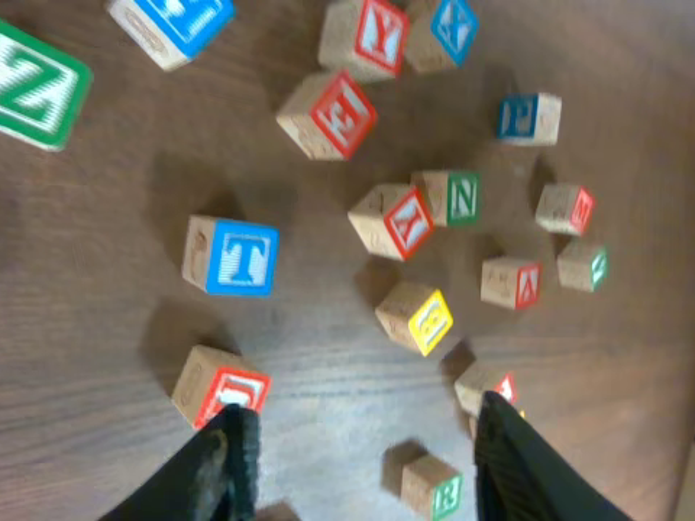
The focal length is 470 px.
Compute the depth of the point at (223,181) in camera coordinates.
Relative to the camera, the point at (223,181) sits at a depth of 224 mm.
Camera distance of the point at (196,26)?
The distance between the camera and the point at (196,26) comes out to 175 mm.
Please compute the straight-line distance between the point at (223,181) and the point at (669,130).
The Euclidean distance from the point at (223,181) to the point at (669,130) measures 544 mm.
